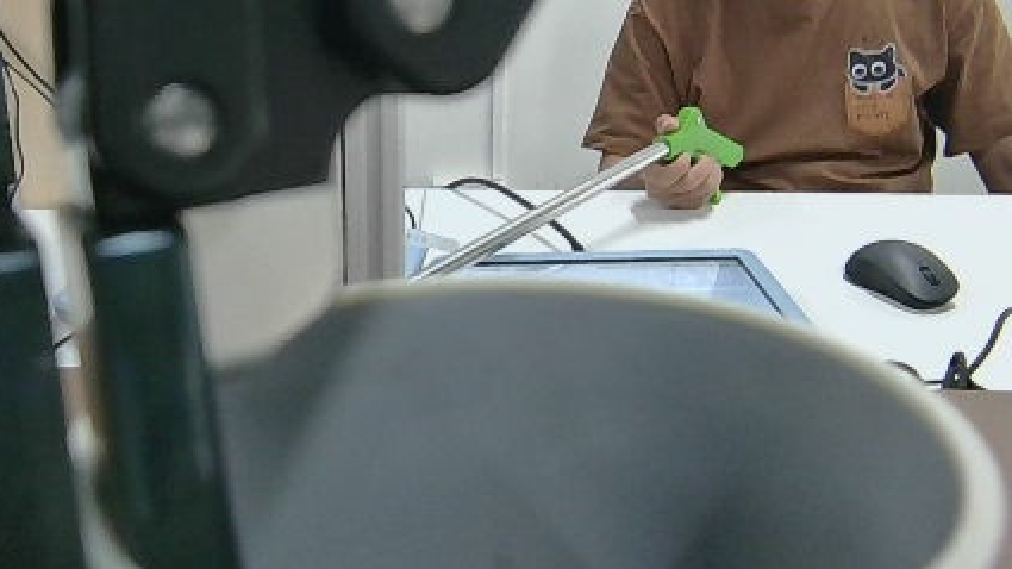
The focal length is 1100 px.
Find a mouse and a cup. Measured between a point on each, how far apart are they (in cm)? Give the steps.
Mouse: pixel (908, 274), depth ≈ 98.5 cm
Cup: pixel (589, 544), depth ≈ 14.7 cm
Offset across the image ≈ 42.5 cm
Depth offset = 98.5 − 14.7 = 83.8 cm
Distance = √(offset across the image² + depth offset²) = √(42.5² + 83.8²) = 94.0 cm
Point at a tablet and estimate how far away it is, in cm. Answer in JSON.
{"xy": [713, 274], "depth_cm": 97.0}
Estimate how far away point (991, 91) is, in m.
1.44
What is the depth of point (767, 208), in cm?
124.1
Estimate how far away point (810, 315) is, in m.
0.97
